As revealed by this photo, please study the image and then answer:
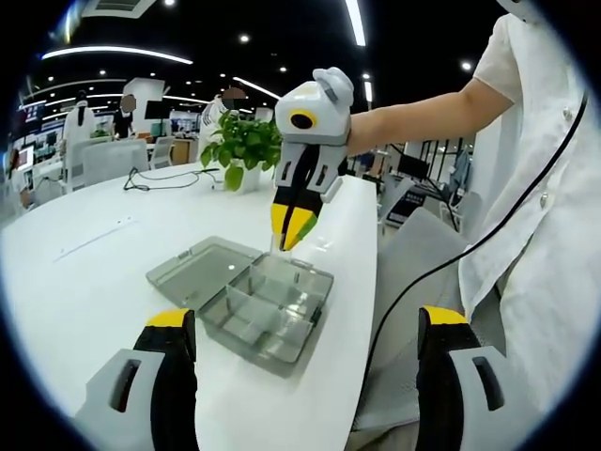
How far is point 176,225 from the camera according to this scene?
1.333 feet

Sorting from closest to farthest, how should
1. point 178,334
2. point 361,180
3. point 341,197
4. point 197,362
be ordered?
point 178,334 → point 197,362 → point 341,197 → point 361,180

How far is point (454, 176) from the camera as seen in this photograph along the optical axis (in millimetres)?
2076

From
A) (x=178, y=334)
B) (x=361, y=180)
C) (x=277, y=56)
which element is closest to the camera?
(x=178, y=334)

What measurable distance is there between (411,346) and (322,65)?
14.867 ft

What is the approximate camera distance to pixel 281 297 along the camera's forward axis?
28.5 cm

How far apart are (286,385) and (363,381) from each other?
0.317ft

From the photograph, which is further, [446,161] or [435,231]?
[446,161]

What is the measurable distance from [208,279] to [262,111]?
19.006ft

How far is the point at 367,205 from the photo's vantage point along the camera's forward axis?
35.77 inches

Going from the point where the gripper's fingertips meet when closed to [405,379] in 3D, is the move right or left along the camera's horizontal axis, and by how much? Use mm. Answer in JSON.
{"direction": "right", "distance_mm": 100}

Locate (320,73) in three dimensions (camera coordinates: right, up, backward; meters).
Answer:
(0.017, 0.160, -0.165)

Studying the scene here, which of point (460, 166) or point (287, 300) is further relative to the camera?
point (460, 166)

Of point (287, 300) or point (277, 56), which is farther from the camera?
point (277, 56)

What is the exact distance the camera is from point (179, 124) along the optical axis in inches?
163.48

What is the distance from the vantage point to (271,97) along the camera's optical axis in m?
4.70

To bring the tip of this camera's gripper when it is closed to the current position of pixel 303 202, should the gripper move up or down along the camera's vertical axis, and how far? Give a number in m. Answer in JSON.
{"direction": "up", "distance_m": 0.081}

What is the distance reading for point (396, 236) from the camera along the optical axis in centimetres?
44.7

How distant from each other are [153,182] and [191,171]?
0.938 feet

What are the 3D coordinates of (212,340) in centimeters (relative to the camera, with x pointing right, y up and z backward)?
(-11.0, -13.9, -18.8)

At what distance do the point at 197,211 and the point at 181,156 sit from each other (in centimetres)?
444.8

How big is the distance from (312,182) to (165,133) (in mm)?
3847

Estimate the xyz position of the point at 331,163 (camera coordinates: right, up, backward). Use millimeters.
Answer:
(29, 67, -208)

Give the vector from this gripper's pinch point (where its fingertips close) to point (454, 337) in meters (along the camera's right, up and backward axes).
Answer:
(0.065, 0.007, 0.056)

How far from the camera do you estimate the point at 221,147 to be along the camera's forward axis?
614 millimetres

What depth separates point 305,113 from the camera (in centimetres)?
16.8

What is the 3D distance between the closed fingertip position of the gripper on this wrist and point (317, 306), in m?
0.12
